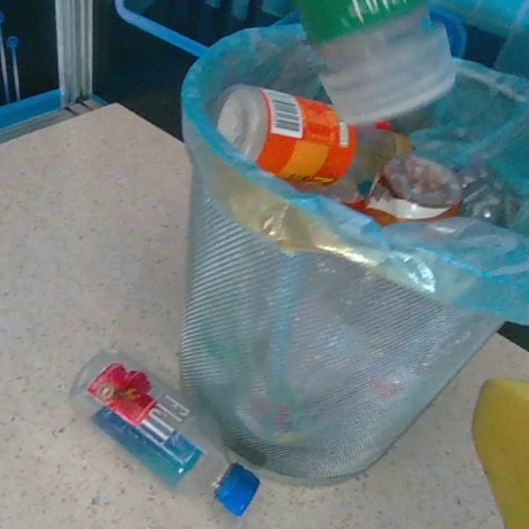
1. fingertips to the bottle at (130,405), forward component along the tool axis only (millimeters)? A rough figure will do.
222 millimeters
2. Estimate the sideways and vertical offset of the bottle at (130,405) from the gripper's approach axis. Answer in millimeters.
68 millimeters to the left / 233 millimeters down
